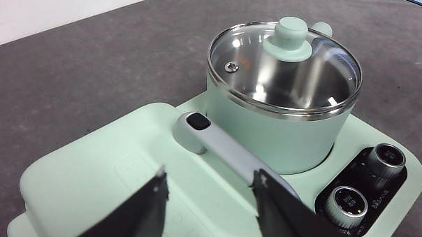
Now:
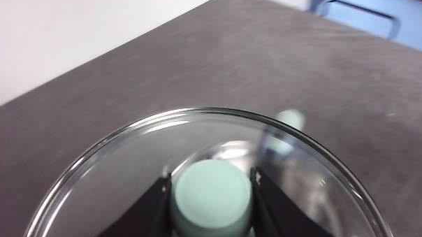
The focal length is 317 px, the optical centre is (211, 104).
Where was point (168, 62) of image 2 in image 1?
[216, 6]
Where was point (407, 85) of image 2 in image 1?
out of view
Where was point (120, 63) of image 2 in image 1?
[175, 3]
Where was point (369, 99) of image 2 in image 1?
[400, 50]
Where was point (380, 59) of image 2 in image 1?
[416, 22]
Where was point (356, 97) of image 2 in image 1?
[387, 47]
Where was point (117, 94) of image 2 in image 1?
[171, 23]
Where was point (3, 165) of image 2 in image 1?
[79, 59]
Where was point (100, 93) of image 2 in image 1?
[158, 21]
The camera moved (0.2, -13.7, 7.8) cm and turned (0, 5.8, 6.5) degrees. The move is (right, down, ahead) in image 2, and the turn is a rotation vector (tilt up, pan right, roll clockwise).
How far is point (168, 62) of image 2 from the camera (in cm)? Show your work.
Same point in image 1: (216, 6)
Lens distortion: small
Without the rotation = (216, 6) rotated by (0, -5.8, -6.5) degrees = (173, 7)
Shift in y = 7 − 62 = -55 px
Pixels from centre = 7 − 104 = -97 px
Depth = (focal length × move down − pixels from centre × move ahead) ÷ shift = (317 × (-13.7) − (-97) × 7.8) ÷ (-55) = (-4342.9 − (-756.6)) ÷ (-55) = -3586.3 ÷ (-55) = 65.2 cm
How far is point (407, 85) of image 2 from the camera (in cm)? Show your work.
Same point in image 1: out of view, so can't triangulate
Estimated depth ≈ 62.8 cm
